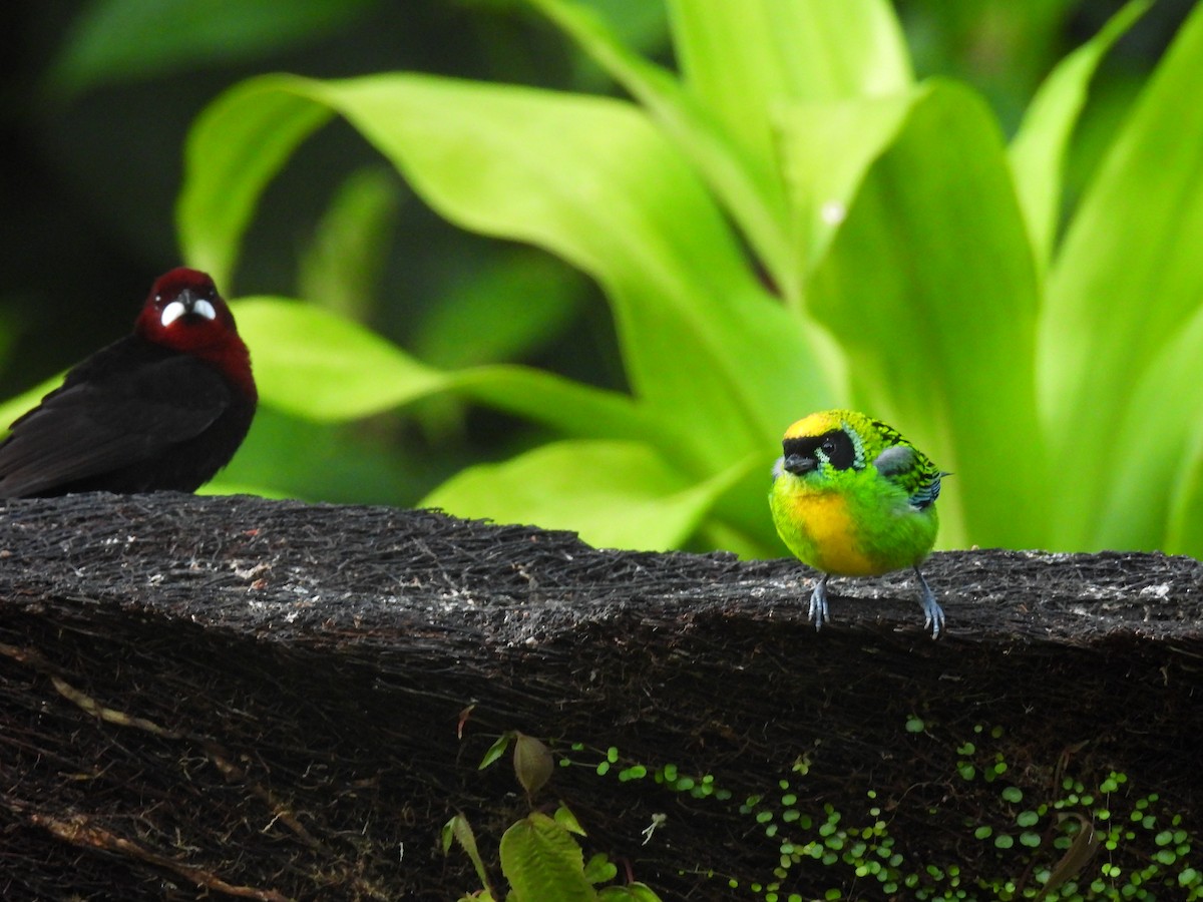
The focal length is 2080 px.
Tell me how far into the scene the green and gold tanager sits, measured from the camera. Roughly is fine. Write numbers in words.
six hundred fifty-six millimetres
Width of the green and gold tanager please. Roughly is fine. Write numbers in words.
fifty-three millimetres
